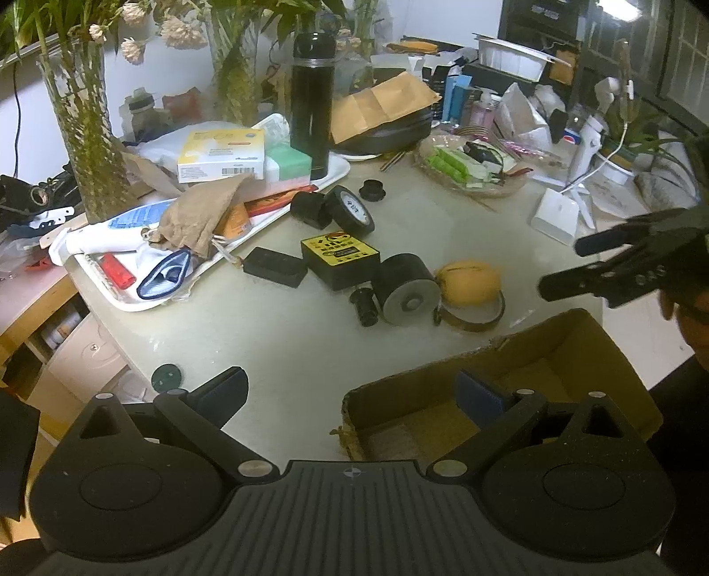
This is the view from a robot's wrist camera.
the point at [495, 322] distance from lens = 33 cm.
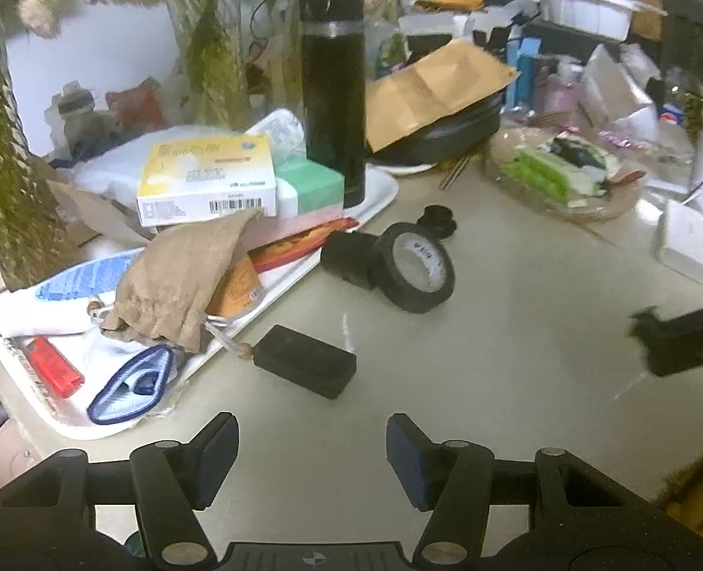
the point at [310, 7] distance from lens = 35 cm.
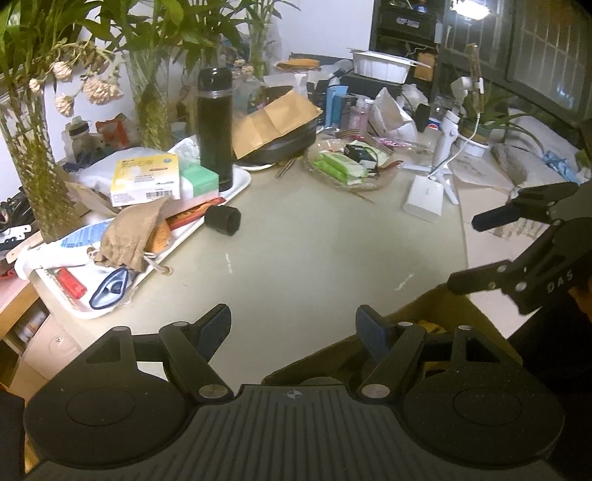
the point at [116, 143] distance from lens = 66 cm.
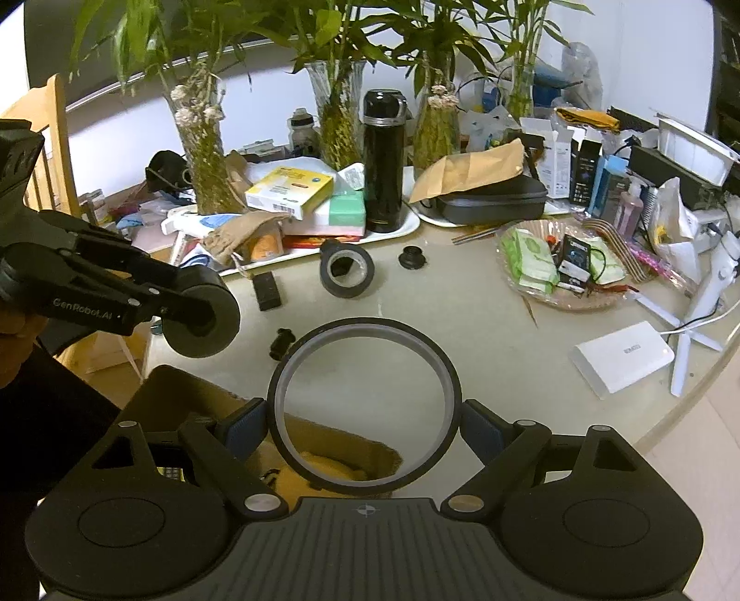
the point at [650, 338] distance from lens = 35 cm.
